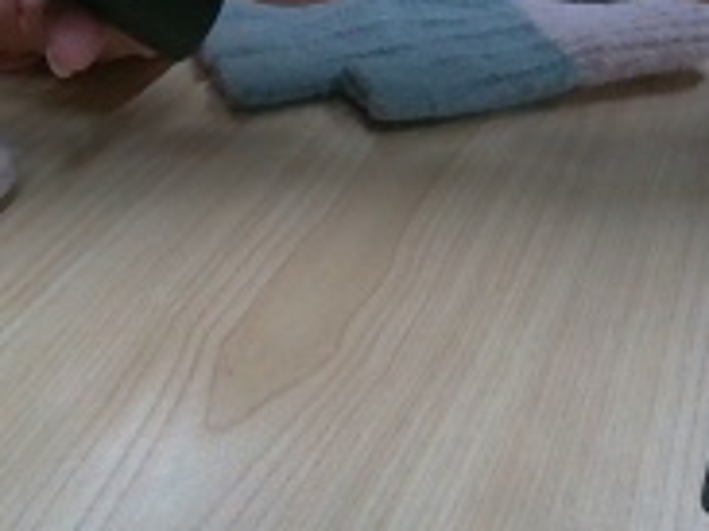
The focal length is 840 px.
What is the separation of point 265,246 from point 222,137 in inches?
2.06

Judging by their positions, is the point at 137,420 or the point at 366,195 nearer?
the point at 137,420

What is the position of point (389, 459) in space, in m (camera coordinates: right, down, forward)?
(0.006, 0.036, 0.155)

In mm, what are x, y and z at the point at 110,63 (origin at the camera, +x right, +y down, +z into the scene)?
(-81, -67, 273)

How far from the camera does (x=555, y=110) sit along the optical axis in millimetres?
261

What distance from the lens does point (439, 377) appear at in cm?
17.2

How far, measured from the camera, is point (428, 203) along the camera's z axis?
21.9cm

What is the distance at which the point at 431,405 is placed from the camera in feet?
0.546

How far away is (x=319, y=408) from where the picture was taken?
163mm

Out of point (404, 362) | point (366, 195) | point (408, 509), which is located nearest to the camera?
point (408, 509)

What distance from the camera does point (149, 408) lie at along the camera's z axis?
159mm

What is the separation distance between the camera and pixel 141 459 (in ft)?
0.491

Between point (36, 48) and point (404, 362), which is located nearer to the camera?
point (404, 362)

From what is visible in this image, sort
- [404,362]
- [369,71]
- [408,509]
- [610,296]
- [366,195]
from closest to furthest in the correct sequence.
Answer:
[408,509], [404,362], [610,296], [366,195], [369,71]

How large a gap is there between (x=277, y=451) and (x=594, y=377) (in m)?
0.066

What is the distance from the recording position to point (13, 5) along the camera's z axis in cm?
24.4

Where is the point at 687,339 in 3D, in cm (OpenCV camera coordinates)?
(6.8, 1.6, 18.7)

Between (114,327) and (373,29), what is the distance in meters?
0.145

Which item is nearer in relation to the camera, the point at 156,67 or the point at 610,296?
the point at 610,296

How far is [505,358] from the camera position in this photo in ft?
0.585

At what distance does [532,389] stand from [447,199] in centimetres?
6.6

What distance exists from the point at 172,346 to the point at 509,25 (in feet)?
0.531

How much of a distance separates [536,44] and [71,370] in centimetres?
17.4
